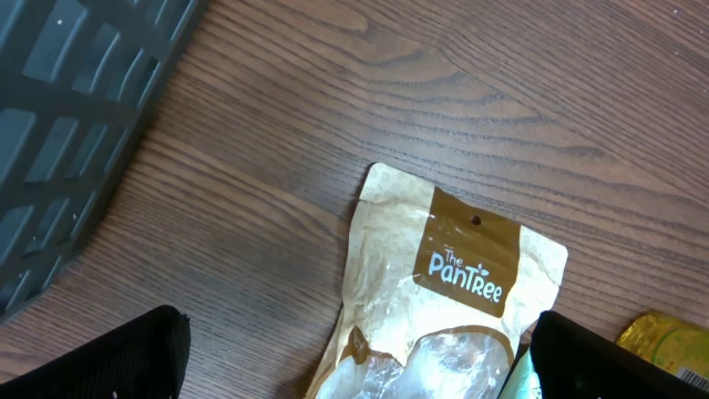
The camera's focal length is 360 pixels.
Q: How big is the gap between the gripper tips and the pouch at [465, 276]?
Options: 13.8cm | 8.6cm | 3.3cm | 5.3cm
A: 13.8cm
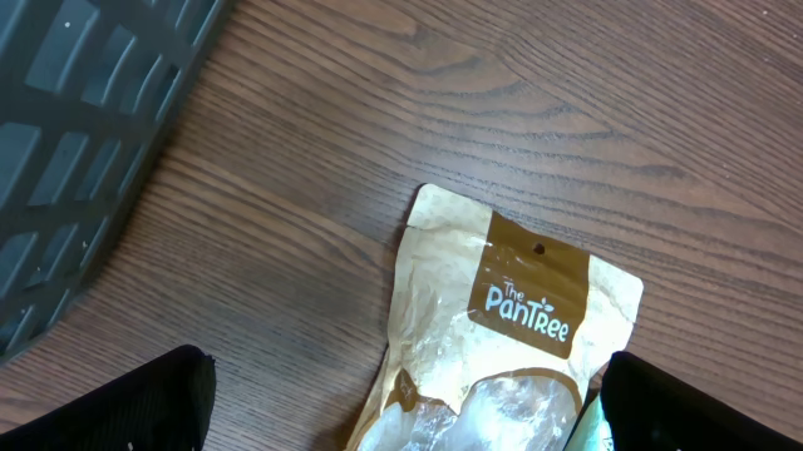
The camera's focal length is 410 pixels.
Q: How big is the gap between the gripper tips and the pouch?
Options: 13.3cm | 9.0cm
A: 13.3cm
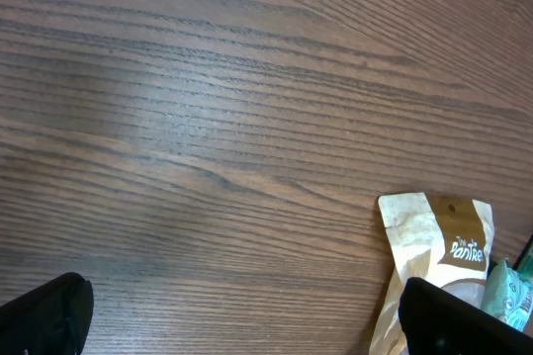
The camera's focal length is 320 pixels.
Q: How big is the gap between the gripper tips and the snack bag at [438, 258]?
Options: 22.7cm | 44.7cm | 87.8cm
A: 22.7cm
